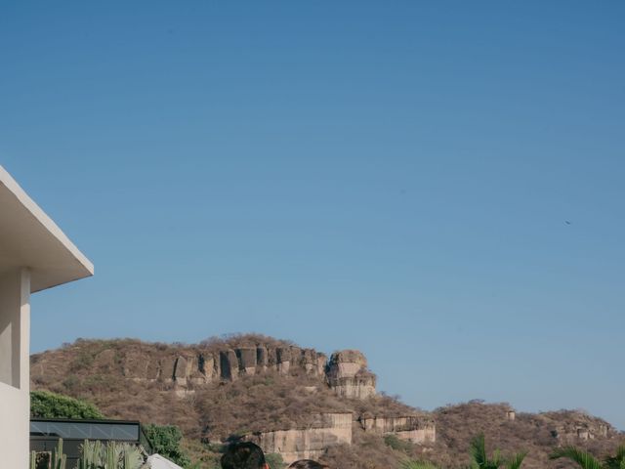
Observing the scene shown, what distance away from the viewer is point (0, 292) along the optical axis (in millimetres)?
10938

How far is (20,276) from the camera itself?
10766 mm

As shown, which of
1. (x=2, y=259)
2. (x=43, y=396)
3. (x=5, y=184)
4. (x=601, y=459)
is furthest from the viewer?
(x=43, y=396)

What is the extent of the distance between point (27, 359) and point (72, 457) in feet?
56.6

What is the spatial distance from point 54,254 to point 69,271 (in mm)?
585

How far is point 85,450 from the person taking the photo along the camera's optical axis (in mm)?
16266

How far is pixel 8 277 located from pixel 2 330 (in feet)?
1.87

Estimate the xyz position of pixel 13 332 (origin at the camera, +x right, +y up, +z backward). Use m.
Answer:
(-3.00, -0.98, -10.57)

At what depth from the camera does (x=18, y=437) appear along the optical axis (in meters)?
9.69

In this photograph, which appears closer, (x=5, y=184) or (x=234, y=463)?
(x=234, y=463)

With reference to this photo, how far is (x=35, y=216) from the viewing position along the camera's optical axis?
9203 mm

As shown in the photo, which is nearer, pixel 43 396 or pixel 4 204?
pixel 4 204

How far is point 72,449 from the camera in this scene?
27406mm

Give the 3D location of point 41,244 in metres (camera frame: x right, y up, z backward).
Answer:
(-2.61, -0.10, -10.17)

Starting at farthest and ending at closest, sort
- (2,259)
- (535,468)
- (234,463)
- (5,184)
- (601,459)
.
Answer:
1. (535,468)
2. (601,459)
3. (2,259)
4. (5,184)
5. (234,463)

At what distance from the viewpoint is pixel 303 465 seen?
4508 millimetres

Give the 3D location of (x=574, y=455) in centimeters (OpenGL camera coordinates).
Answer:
(291, -246, -1172)

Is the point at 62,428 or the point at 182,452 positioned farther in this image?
the point at 182,452

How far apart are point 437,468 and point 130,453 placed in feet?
20.0

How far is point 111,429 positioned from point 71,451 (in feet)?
7.53

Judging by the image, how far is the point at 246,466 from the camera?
14.6 feet

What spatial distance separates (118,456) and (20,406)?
790cm

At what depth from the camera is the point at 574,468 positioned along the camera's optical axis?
53.2m
